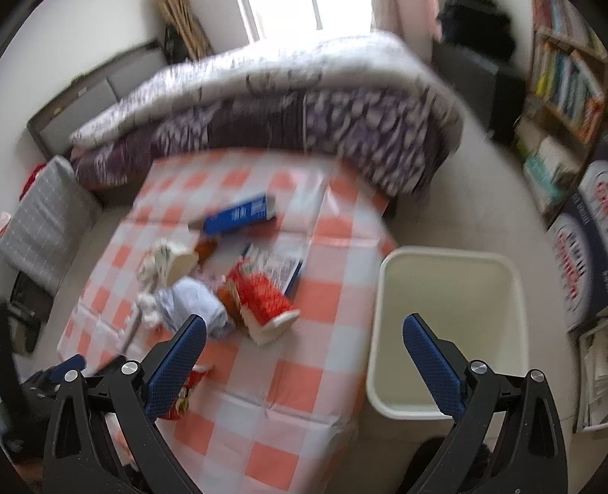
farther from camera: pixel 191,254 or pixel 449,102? pixel 449,102
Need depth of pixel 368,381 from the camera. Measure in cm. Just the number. 23.3
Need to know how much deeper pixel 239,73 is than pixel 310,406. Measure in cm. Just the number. 30.7
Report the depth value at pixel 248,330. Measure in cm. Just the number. 29.1
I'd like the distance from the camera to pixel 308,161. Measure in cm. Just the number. 49.6
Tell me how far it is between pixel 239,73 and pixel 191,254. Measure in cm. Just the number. 53.7
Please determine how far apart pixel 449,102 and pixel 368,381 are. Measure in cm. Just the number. 61.9
